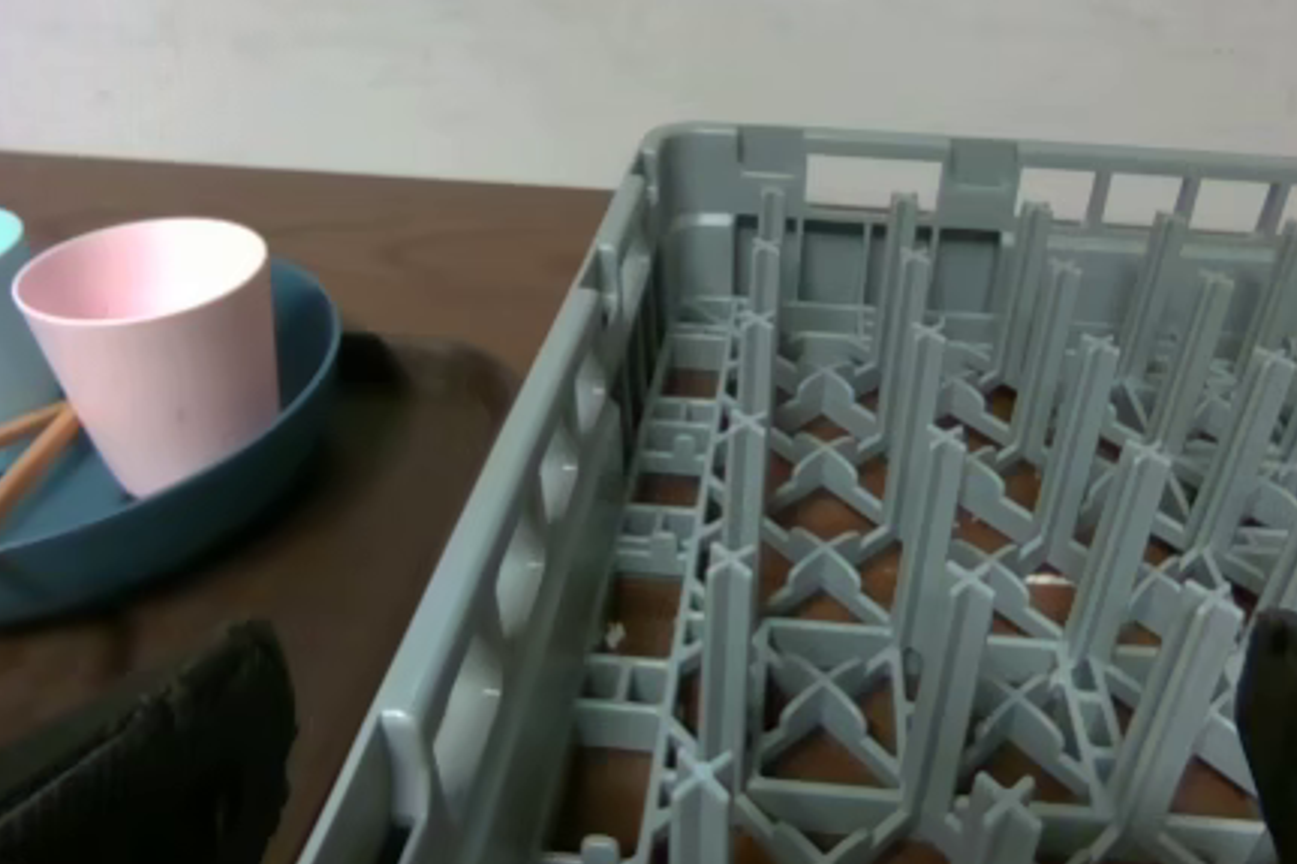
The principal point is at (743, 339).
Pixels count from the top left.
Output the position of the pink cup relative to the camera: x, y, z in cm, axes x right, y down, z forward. (-17.0, 0.0, 30.1)
